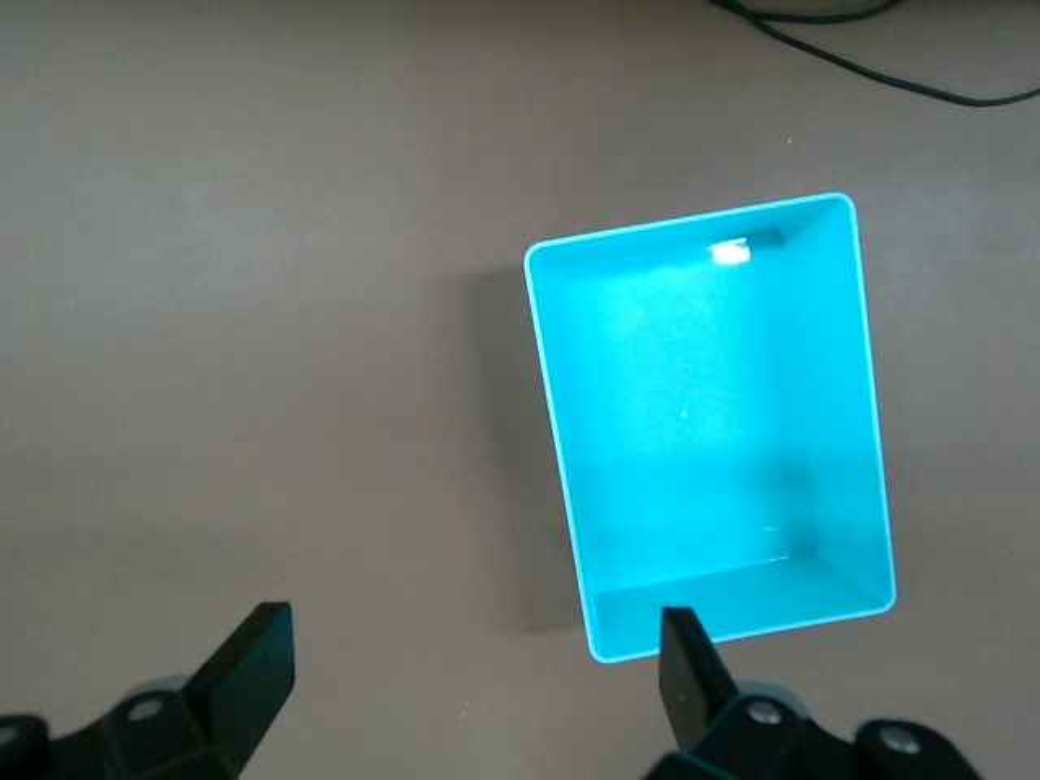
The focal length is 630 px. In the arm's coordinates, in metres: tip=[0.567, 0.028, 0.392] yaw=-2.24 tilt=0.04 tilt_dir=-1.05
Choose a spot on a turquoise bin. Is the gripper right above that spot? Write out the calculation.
Turquoise bin: pixel (706, 340)
Where the gripper would land: (501, 424)
Offset right in the image ≈ 0.181 m
Offset up in the image ≈ 0.072 m
Image right, in the arm's axes = (cos(yaw), sin(yaw)) = (cos(-2.24), sin(-2.24)) = (-0.620, -0.784)
Image up, in the arm's axes = (-sin(yaw), cos(yaw)) = (0.784, -0.620)
Move = offset right · image right + offset up · image up = 0.181 · (-0.620, -0.784) + 0.072 · (0.784, -0.620) = (-0.056, -0.187) m
New position = tip + move = (0.567, 0.028) + (-0.056, -0.187) = (0.511, -0.159) m
Length of the move = √((-0.056)² + (-0.187)²) = 0.195 m
Lined up (within 0.02 m)? 0.195 ≥ 0.02, so no
